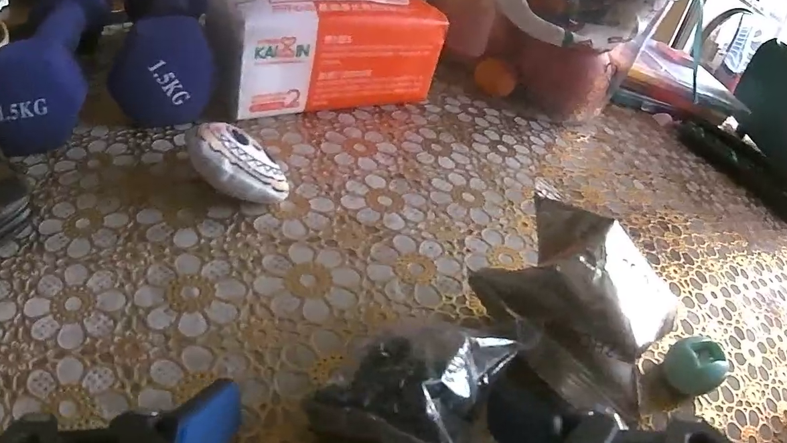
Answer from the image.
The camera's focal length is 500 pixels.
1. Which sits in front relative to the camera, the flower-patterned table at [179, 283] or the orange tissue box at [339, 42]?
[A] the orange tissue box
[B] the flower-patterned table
[B] the flower-patterned table
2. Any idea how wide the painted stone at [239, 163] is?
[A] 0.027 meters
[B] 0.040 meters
[A] 0.027 meters
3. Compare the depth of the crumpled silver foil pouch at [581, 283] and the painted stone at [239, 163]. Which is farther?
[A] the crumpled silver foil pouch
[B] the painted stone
[B] the painted stone
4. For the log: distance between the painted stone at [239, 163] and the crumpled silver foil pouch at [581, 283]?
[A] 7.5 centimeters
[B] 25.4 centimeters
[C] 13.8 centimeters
[C] 13.8 centimeters
